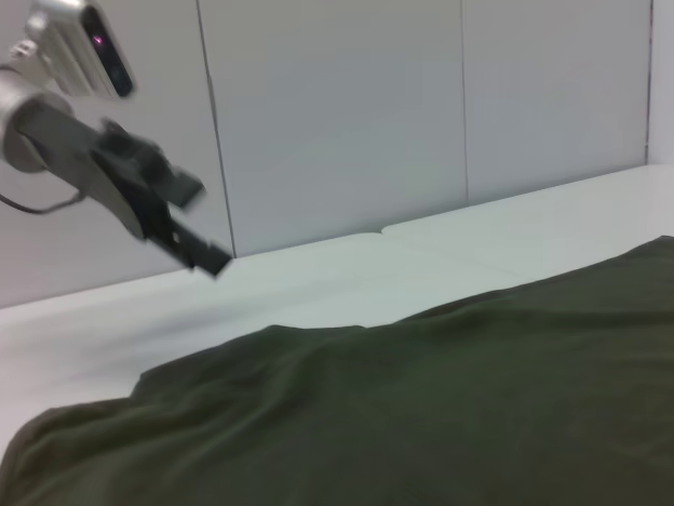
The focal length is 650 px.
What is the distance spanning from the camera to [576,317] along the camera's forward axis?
0.567 m

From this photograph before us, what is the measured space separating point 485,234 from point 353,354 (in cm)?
43.4

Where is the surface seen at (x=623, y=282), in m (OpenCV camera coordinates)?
(0.281, 0.029, 0.645)

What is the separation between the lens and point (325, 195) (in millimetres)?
962

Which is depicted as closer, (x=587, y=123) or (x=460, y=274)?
(x=460, y=274)

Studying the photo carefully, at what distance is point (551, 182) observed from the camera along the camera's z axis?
1.157 m

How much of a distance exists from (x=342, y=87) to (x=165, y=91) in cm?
25.0

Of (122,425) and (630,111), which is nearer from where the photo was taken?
(122,425)

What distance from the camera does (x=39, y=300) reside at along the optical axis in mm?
803

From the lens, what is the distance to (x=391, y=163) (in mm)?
1002

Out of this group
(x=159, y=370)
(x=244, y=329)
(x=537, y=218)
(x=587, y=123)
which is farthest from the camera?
(x=587, y=123)

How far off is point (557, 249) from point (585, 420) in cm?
40.8

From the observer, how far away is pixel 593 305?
59.6cm

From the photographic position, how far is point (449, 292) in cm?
68.1

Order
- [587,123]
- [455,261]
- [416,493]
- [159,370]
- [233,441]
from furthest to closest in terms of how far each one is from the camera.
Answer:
[587,123]
[455,261]
[159,370]
[233,441]
[416,493]

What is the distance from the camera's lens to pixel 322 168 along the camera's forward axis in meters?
0.948

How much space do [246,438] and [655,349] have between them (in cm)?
31.1

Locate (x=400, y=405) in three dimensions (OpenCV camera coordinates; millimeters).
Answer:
(43, 103, 443)

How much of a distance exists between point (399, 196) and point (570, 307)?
1.527 feet

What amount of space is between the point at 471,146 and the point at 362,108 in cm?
21.6

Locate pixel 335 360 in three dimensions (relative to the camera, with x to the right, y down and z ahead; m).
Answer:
(-0.001, 0.084, 0.511)

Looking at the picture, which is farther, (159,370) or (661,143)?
(661,143)

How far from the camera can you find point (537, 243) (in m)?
0.818
